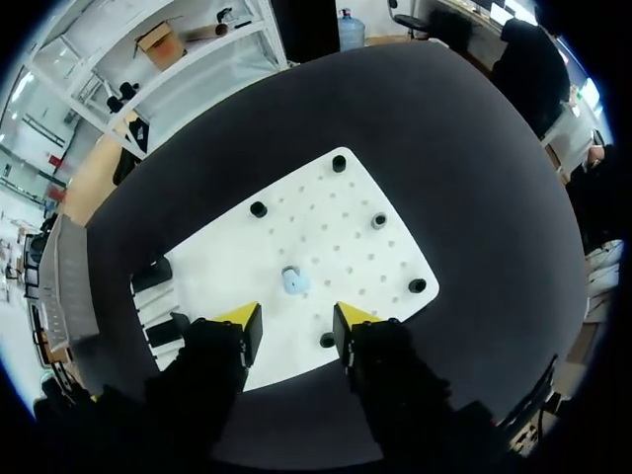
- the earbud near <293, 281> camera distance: 0.153 meters
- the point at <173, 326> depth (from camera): 0.147 meters
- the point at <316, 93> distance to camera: 0.219 meters
